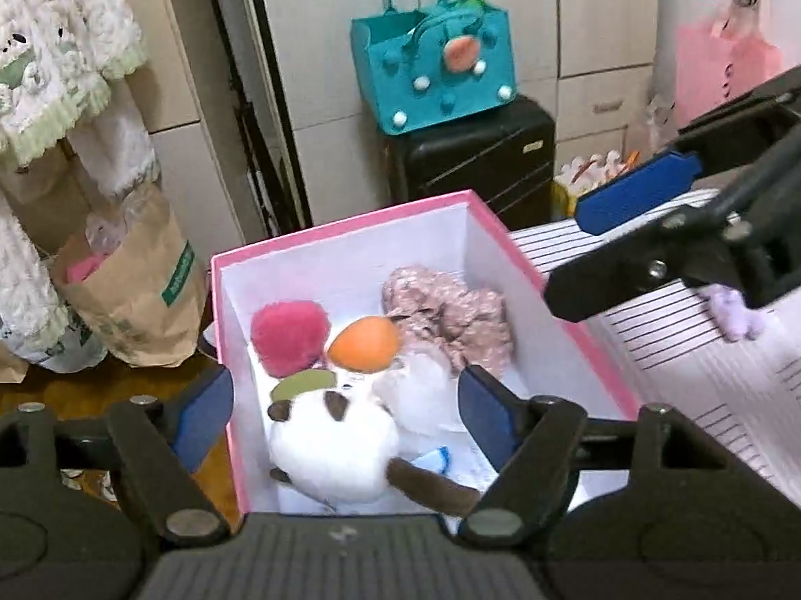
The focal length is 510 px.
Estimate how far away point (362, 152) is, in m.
1.127
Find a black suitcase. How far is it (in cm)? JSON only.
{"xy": [472, 161], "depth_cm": 93.7}
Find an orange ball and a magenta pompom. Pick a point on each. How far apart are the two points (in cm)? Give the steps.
Orange ball: at (366, 344), depth ~ 34.4 cm
Magenta pompom: at (288, 338), depth ~ 36.8 cm
Gap in the image plane ~ 5.5 cm
Depth gap = 36.8 - 34.4 = 2.4 cm
Distance = sqrt(gap in the image plane**2 + depth gap**2) = sqrt(5.5**2 + 2.4**2) = 6.0 cm
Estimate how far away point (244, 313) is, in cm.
39.0
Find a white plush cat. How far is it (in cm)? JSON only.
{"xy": [335, 443], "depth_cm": 26.9}
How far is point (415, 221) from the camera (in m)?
0.375
